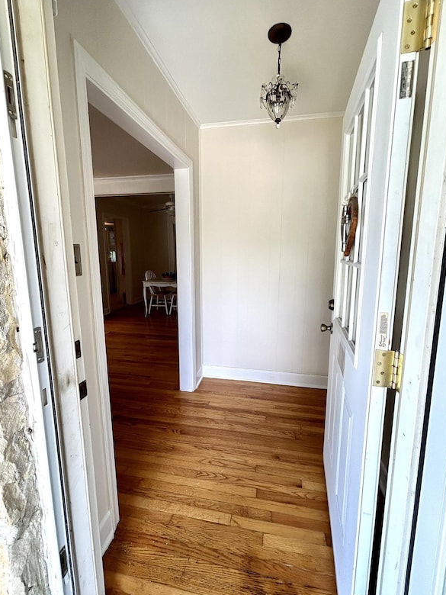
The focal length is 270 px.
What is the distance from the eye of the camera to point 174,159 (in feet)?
6.94

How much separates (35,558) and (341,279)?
1.69 meters

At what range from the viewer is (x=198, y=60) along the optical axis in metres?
1.71

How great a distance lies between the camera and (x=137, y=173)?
13.7ft

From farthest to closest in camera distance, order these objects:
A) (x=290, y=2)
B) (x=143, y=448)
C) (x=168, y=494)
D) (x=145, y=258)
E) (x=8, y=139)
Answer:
1. (x=145, y=258)
2. (x=143, y=448)
3. (x=168, y=494)
4. (x=290, y=2)
5. (x=8, y=139)

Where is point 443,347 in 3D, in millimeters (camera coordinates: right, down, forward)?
(521, 117, 639)

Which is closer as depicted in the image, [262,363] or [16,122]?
[16,122]

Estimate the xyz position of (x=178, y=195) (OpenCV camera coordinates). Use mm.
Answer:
(-400, -925, 2406)

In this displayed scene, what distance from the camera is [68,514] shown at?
92 centimetres

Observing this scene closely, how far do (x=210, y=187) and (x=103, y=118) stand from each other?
112 centimetres

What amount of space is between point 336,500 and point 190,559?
29.2 inches

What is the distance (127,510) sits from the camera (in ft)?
5.06

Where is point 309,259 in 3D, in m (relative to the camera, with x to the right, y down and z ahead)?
(0.85, -0.38, 2.63)

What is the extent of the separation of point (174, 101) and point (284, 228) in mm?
1417

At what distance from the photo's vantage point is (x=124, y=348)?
158 inches

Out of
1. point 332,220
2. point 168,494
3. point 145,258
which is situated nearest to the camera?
point 168,494

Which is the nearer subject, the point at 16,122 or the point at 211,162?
the point at 16,122

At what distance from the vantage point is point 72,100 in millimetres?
1046

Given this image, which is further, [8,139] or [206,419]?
[206,419]

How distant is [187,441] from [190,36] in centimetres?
266

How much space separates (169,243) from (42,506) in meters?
7.28

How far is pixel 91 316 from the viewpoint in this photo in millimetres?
1249

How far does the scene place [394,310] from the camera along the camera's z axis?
2.48ft
